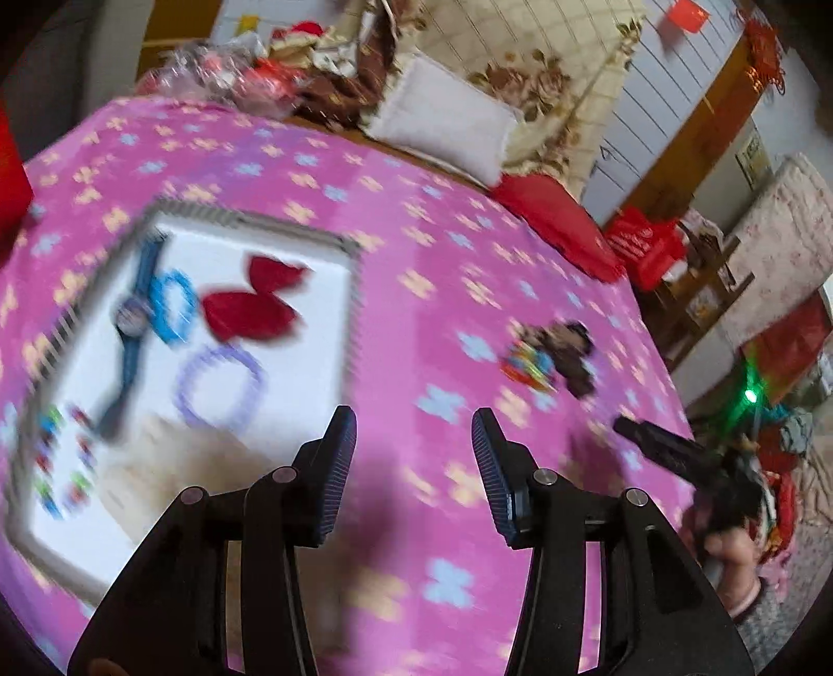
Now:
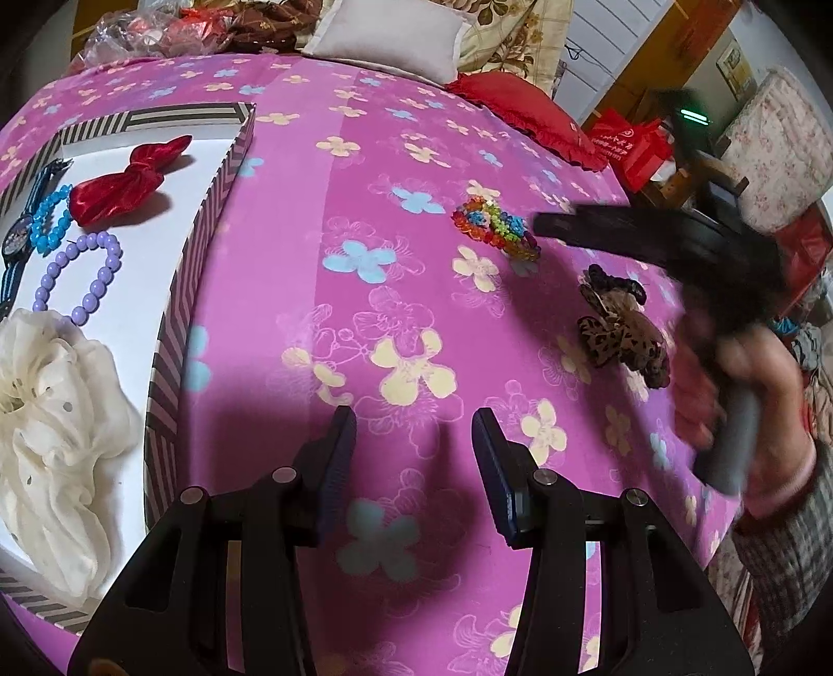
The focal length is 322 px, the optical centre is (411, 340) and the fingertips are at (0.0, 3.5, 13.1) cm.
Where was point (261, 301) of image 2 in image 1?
[380, 431]
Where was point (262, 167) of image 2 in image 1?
[366, 306]
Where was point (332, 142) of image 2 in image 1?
[411, 278]
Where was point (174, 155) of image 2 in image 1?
[293, 281]
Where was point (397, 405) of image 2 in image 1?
[463, 505]
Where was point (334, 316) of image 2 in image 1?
[425, 443]
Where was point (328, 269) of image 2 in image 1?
[420, 409]
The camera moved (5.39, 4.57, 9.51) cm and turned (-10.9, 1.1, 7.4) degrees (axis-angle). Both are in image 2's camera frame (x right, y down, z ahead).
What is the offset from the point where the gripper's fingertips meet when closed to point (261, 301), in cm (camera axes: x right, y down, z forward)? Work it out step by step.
Same point in image 1: (380, 431)
Lens distortion: too large to triangulate
Estimated depth: about 14.9 cm
Right of the camera: about -7.6 cm
Down from the camera: about -2.0 cm
From the fingertips = (right, down, depth) - fingertips = (-7.6, -2.0, 14.9) - (0.0, 3.5, 13.1) = (-7.6, -5.5, 1.8) cm
Would closing now pinch that exact spot? no
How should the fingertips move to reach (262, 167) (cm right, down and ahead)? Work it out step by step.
Same point in image 1: (366, 306)
Lens distortion: too large to triangulate
Estimated depth: about 19.9 cm
Right of the camera: about -11.3 cm
Down from the camera: about -13.1 cm
From the fingertips = (right, down, depth) - fingertips = (-11.3, -13.1, 19.9) - (0.0, 3.5, 13.1) = (-11.3, -16.6, 6.8) cm
Would closing now pinch that exact spot? no
